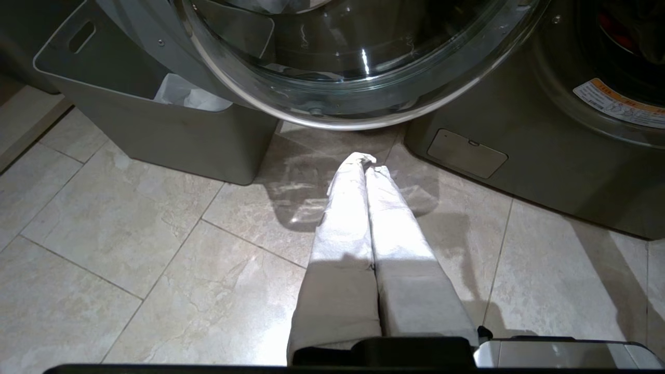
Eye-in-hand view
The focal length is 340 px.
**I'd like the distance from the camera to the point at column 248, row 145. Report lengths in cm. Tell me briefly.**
Approximately 71.7 centimeters.

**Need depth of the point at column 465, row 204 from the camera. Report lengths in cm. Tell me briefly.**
85.6 centimeters or so.

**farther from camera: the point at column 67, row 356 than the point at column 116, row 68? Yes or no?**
No

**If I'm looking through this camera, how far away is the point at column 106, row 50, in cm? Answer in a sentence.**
The point at column 106, row 50 sits about 73.6 centimeters away.

